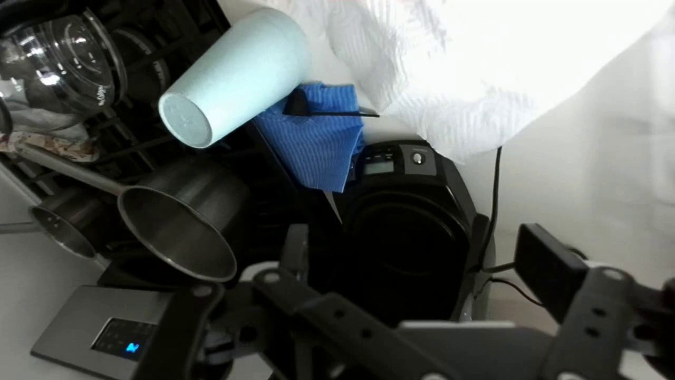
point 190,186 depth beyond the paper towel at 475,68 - 15.7 cm
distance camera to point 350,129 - 47.6 cm
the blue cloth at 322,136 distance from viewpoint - 49.6 cm
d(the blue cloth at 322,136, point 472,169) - 18.7 cm
